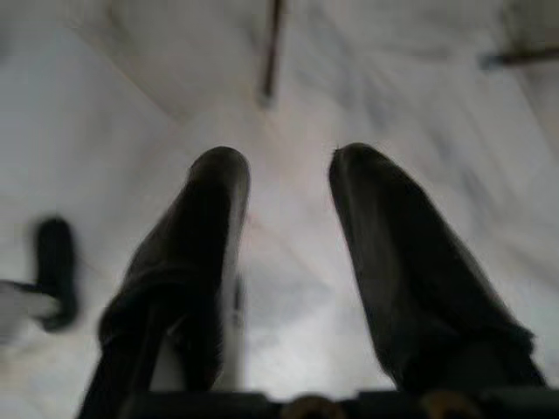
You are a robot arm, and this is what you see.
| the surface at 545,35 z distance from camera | 86 centimeters |
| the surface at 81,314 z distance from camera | 59 centimeters |
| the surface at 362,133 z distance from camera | 66 centimeters |
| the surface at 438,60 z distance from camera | 80 centimeters |
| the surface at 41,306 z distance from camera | 56 centimeters |
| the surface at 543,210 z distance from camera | 81 centimeters |
